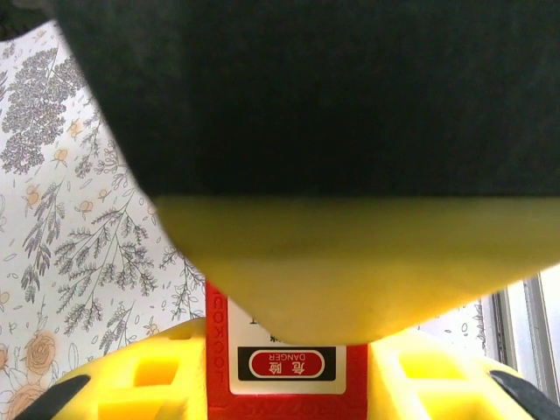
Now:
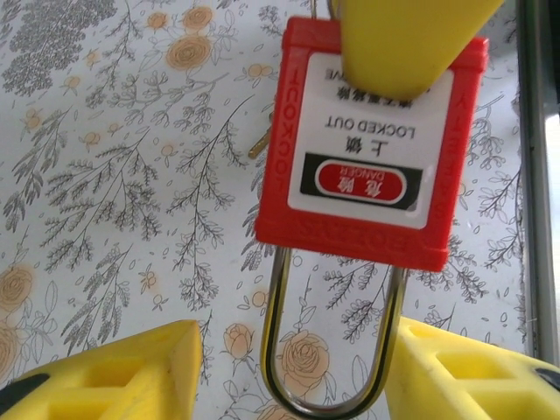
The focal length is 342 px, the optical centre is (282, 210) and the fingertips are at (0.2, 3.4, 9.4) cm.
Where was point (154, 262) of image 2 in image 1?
[155, 314]
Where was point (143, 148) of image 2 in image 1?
[131, 209]
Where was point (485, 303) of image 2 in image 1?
[446, 316]
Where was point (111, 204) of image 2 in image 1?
[111, 266]
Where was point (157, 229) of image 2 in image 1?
[153, 284]
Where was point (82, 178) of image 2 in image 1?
[83, 245]
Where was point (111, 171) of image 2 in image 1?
[107, 235]
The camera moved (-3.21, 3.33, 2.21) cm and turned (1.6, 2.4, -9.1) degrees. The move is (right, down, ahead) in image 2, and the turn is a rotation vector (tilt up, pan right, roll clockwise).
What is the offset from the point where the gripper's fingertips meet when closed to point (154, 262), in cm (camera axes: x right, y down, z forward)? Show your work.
Same point in image 1: (155, 314)
Lens distortion: small
Without the rotation = (155, 314) rotated by (-1.6, -2.4, 9.1) degrees = (121, 303)
Shift in y = 303 - 262 = 41 px
Pixels from centre = 303 - 210 = 93 px
Depth = (focal length · move down - pixels from centre · move ahead) / shift = (342 · 3.33 - 93 · 2.21) / 41 = (1138.86 - 205.53) / 41 = 933.33 / 41 = 22.8 cm
Right of the camera = (x - centre x) · depth / focal length = (154 - 282) · 22.8 / 342 = -8.5 cm
Down from the camera = (y - centre y) · depth / focal length = (262 - 210) · 22.8 / 342 = 3.5 cm
Offset = (right, down, depth) - fingertips = (-8.5, 3.5, 22.8) - (0.2, 3.4, 9.4) = (-8.7, 0.1, 13.4) cm
Is that point where the fingertips would close? no
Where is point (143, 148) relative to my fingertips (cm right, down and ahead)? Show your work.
Same point in image 1: (131, 209)
Lens distortion: small
Without the rotation = (131, 209) rotated by (-1.6, -2.4, 9.1) degrees = (115, 193)
Shift in y = 193 - 148 = 45 px
Pixels from centre = 193 - 210 = -17 px
Depth = (focal length · move down - pixels from centre · move ahead) / shift = (342 · 3.33 - (-17) · 2.21) / 45 = (1138.86 - (-37.57)) / 45 = 1176.43 / 45 = 26.1 cm
Right of the camera ≈ -10.8 cm
Down from the camera ≈ -4.8 cm
Offset = (right, down, depth) - fingertips = (-10.8, -4.8, 26.1) - (0.2, 3.4, 9.4) = (-11.0, -8.2, 16.7) cm
Is that point where the fingertips would close? no
